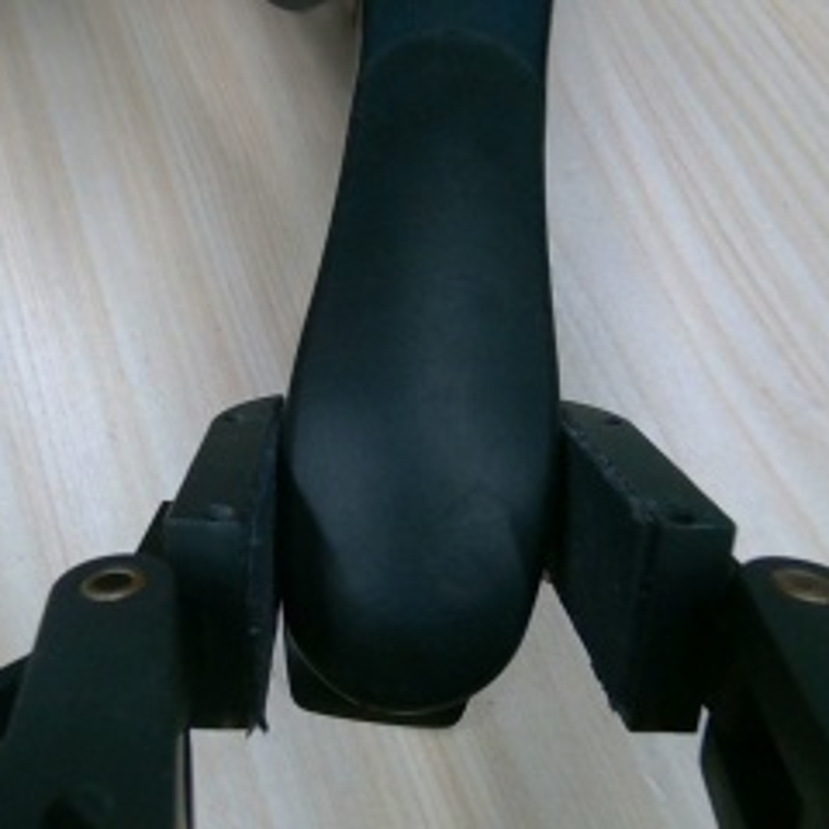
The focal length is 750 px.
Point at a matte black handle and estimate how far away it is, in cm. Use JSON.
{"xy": [419, 405], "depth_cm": 9.3}
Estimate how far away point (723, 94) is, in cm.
21.8
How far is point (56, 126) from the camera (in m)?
0.22
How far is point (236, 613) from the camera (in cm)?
7.5
